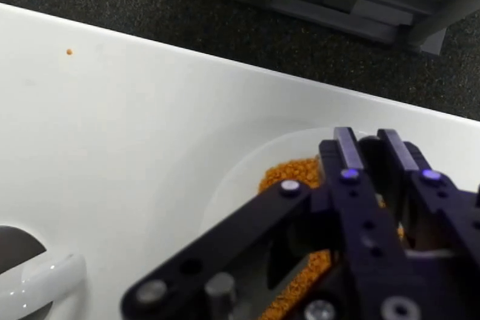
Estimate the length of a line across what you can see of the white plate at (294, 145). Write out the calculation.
True size ≈ 9.7 cm
Edge pixels: (205, 207), (321, 127)
Size in the image = sqrt((321 - 205)^2 + (207 - 127)^2) = 141 px
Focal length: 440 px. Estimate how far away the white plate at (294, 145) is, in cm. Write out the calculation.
Depth = focal length * true size / size in the image = 440 * 9.7 / 141 = 30.3 cm
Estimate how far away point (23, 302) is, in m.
0.243
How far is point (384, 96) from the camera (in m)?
1.191
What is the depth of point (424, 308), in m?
0.073
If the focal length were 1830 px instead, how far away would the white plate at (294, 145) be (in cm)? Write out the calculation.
Depth = focal length * true size / size in the image = 1830 * 9.7 / 141 = 125.9 cm
